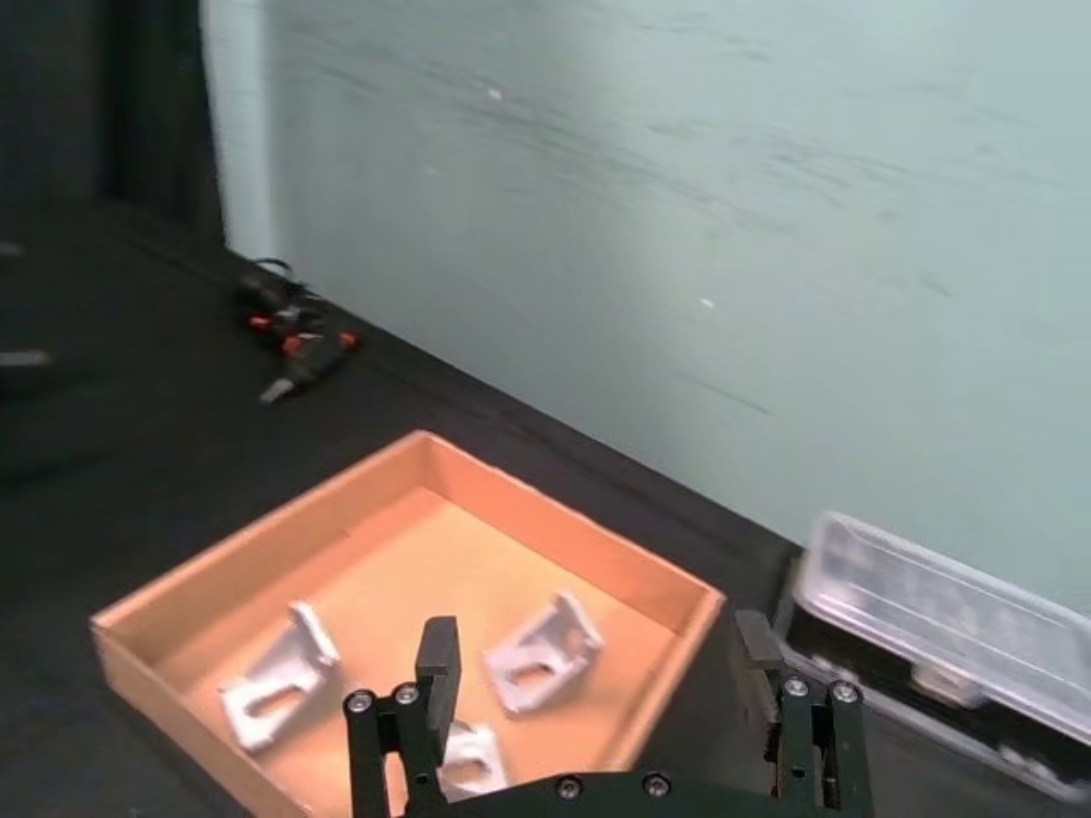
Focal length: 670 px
[INFO] the angle iron seen at [544, 648] maximum length (inches): 2
[INFO] dist the angle iron seen at [544, 648] to the box seen at [256, 554] (inches): 6
